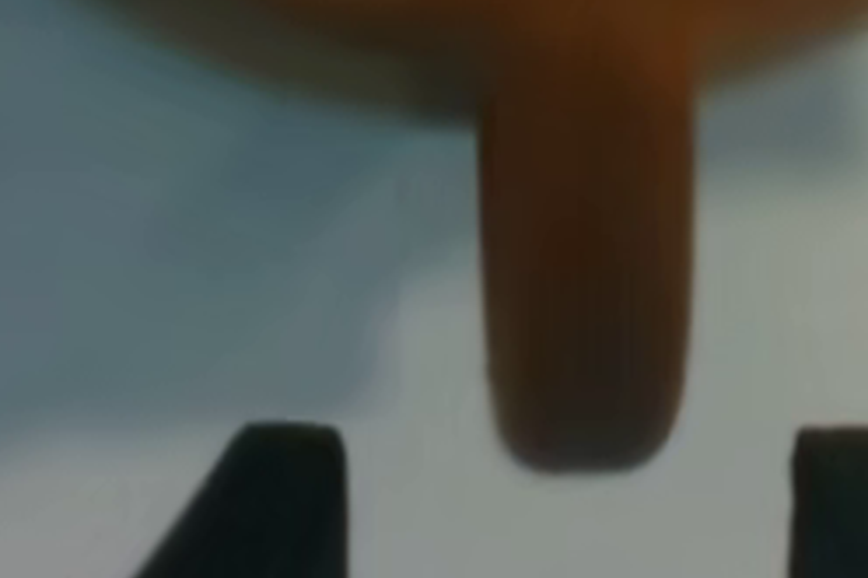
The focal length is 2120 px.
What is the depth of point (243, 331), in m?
0.174
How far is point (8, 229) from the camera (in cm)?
17.1
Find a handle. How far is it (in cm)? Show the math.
Pixel: (593, 113)
Edges: (484, 255), (691, 255)
Size in the image = 691 - 484 = 207 px
True size ≈ 1.1 cm
Depth = focal length · true size / size in the image = 2120 · 1.1 / 207 = 11.3 cm
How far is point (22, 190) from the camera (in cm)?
17.0
